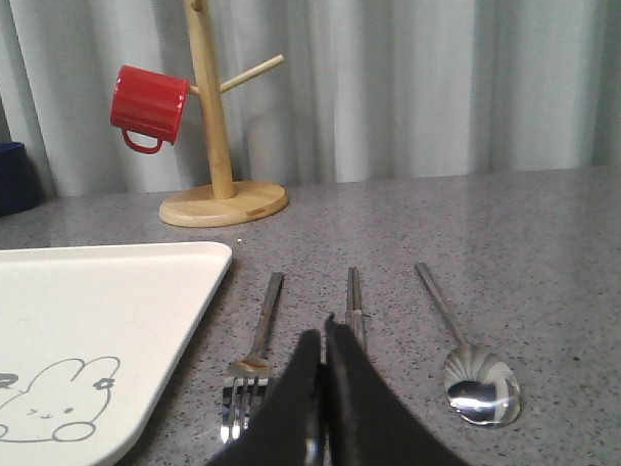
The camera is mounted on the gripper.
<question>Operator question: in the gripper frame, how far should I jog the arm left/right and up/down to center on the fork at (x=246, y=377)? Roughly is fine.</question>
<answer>Left 0.04 meters / down 0.09 meters</answer>
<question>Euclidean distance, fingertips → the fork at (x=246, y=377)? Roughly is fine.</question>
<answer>0.15 meters</answer>
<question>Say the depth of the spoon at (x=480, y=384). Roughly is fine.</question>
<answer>0.26 meters</answer>
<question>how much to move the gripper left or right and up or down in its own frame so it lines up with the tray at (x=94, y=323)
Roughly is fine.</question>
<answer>Left 0.16 meters / down 0.12 meters</answer>
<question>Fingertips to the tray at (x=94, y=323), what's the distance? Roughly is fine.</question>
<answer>0.29 meters</answer>
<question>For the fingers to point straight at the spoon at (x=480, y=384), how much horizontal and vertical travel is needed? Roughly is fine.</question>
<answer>Right 0.08 meters / down 0.09 meters</answer>
